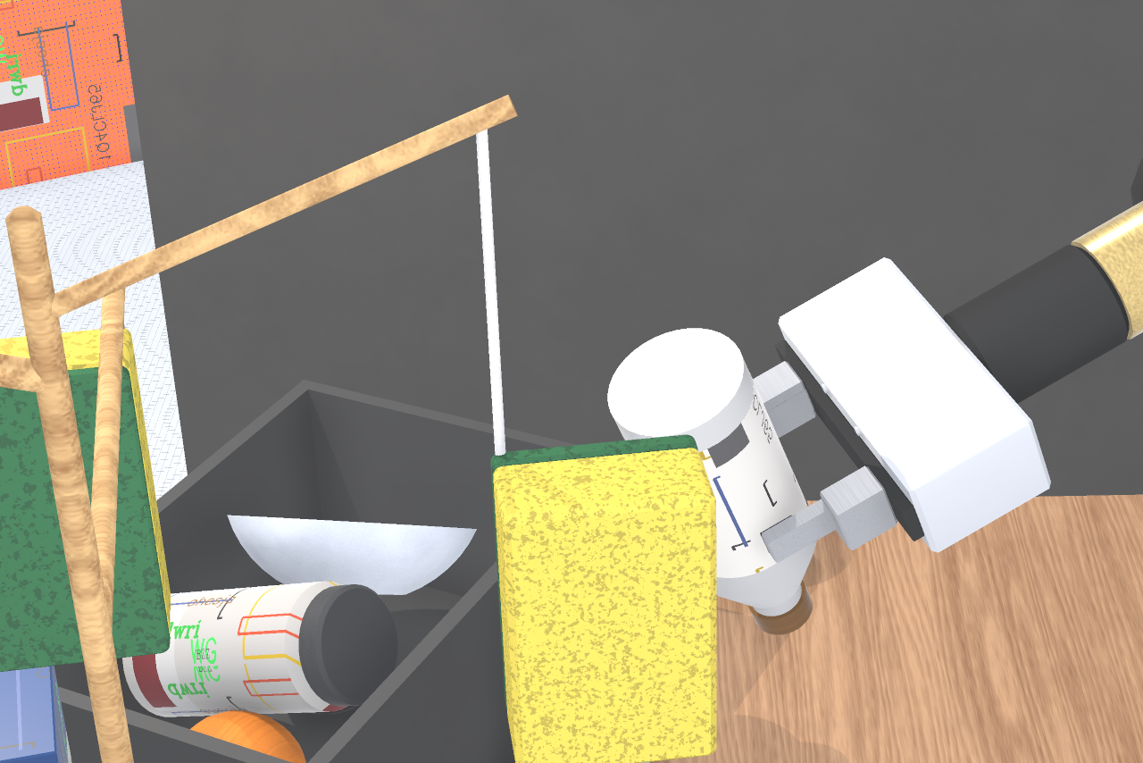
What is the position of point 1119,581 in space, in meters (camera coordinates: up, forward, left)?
(-0.116, 1.274, -0.318)

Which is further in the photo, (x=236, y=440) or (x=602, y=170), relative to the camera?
(x=602, y=170)

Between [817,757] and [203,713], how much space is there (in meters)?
0.318

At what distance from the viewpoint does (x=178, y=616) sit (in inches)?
43.51

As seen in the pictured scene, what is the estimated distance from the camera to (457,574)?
127.1 cm

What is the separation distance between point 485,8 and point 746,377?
59.1 centimetres

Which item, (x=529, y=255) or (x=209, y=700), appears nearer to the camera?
(x=209, y=700)

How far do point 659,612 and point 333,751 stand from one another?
0.430 meters

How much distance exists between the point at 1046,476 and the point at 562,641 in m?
0.470

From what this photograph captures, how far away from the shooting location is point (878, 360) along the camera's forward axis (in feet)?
3.364

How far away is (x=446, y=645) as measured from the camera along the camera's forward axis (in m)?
1.050

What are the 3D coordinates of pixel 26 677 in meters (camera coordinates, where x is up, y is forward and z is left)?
(-0.123, 0.911, 0.226)

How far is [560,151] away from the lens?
1.535 m

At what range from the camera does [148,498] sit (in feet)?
2.450

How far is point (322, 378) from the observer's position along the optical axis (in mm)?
1629

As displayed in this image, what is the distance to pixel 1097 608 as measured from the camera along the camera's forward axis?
1.251 meters

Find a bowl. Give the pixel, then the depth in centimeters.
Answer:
[351, 551], 111.0 centimeters

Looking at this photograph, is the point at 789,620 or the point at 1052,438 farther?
the point at 1052,438

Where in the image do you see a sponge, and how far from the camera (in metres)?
(607, 600), 0.573 metres
